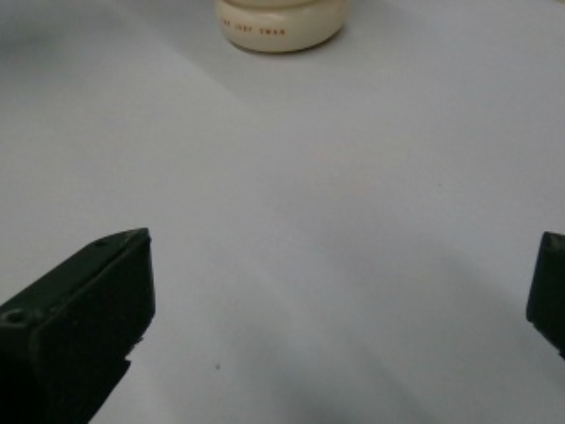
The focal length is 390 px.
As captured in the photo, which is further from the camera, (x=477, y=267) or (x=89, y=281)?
(x=477, y=267)

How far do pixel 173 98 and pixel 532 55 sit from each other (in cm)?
24.9

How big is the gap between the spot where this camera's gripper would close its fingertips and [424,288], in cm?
6.4

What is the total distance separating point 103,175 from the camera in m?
0.22

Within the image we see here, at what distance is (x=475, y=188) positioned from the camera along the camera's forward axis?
0.599 feet

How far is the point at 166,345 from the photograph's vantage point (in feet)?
0.50

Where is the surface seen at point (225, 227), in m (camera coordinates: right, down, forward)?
(-0.027, 0.007, 0.186)

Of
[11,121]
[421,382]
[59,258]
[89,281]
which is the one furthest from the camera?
[11,121]

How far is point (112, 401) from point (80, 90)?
0.737 feet

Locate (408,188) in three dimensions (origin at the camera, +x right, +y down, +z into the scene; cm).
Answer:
(6.3, -1.2, 18.8)

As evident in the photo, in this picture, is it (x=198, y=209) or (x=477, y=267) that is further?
(x=198, y=209)

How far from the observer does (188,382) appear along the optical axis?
14.1 cm

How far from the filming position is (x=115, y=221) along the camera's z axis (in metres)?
0.20

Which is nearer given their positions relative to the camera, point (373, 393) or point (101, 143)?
point (373, 393)

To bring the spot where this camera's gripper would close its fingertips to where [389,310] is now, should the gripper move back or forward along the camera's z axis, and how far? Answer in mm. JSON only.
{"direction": "forward", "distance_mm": 37}

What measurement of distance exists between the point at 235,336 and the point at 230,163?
0.10 meters

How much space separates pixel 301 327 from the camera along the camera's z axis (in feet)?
0.49

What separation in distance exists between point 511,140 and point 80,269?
0.21m

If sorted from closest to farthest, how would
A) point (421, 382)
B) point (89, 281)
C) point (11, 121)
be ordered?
point (89, 281), point (421, 382), point (11, 121)

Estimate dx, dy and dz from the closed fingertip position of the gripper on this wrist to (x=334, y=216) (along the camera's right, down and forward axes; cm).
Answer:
(1.0, -0.4, 7.0)

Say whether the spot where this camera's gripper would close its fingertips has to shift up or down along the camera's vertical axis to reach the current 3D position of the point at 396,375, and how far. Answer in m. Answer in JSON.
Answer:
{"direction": "down", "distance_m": 0.051}

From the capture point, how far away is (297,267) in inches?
6.56

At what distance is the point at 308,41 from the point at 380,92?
7.2 cm

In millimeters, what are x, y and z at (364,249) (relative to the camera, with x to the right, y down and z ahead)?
(36, 17, 168)

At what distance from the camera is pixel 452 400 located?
12.5 cm

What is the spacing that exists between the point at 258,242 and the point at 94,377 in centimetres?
11.1

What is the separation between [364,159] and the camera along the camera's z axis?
204 millimetres
